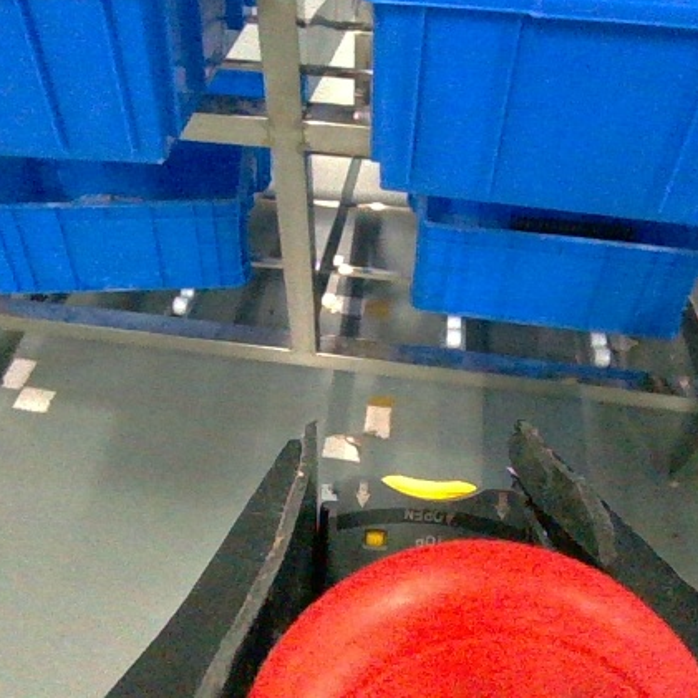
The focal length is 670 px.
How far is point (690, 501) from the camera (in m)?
1.138
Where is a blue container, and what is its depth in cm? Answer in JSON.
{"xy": [642, 60], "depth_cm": 46.0}
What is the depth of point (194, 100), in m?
0.682
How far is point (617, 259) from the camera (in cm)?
95.9
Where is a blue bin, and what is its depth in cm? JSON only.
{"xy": [491, 262], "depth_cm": 99.1}
